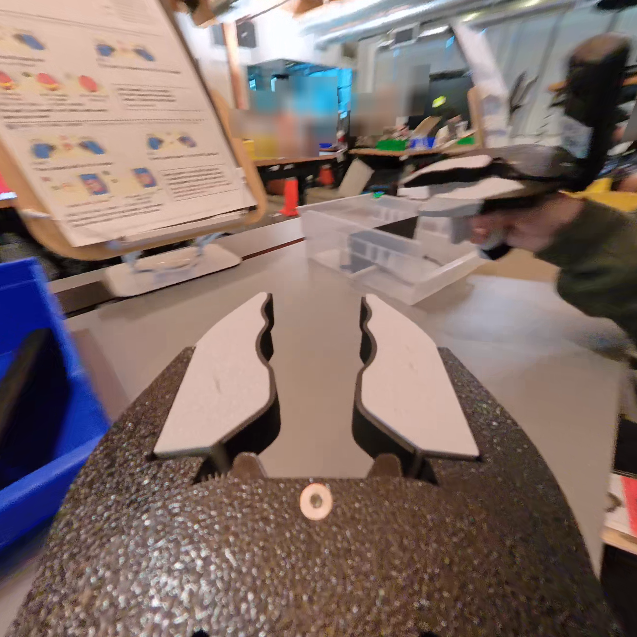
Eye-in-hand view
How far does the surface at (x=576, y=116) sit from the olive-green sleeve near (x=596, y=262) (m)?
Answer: 0.136
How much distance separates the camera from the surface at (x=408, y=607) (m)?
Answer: 0.038
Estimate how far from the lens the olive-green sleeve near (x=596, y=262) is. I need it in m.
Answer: 0.269
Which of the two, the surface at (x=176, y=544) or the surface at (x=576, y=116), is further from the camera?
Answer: surface at (x=576, y=116)
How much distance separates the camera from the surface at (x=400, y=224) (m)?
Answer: 0.515
